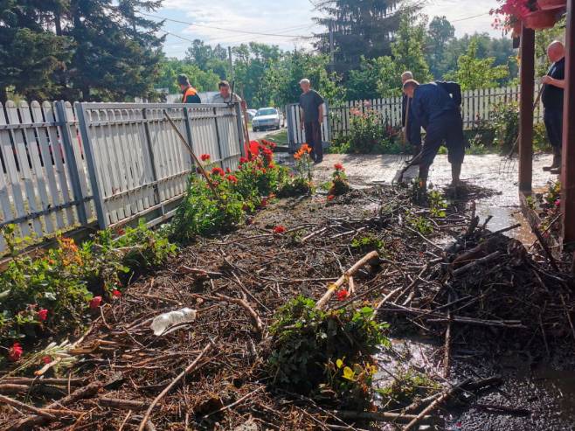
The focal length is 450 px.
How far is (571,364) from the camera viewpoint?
290 centimetres

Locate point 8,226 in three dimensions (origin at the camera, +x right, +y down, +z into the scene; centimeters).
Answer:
(-246, 10, 399)

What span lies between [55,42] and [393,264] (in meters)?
20.3

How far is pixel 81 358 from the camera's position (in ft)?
10.5

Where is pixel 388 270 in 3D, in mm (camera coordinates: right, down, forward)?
(993, 542, 4449)

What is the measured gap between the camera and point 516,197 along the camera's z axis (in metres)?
7.37

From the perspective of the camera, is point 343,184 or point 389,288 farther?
point 343,184

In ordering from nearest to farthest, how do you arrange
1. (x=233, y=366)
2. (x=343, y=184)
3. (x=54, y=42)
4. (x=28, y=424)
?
1. (x=28, y=424)
2. (x=233, y=366)
3. (x=343, y=184)
4. (x=54, y=42)

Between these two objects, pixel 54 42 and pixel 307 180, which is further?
pixel 54 42

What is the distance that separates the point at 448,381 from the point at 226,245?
3.38 metres

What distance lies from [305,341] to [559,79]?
6651 millimetres

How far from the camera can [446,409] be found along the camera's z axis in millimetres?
2576

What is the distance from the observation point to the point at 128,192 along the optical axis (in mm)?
6289

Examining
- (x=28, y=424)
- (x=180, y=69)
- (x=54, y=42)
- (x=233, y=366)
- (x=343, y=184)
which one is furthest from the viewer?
(x=180, y=69)

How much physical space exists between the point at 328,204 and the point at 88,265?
13.7 feet

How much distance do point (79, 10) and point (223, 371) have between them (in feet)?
89.5

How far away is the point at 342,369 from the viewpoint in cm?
275

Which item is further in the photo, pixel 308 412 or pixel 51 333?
pixel 51 333

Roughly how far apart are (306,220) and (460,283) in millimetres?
3083

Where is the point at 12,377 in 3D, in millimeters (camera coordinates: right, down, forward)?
(-1847, 1086, 3039)

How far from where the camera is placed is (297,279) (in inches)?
171

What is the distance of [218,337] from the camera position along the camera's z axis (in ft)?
10.8

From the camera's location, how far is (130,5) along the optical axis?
27.4 metres
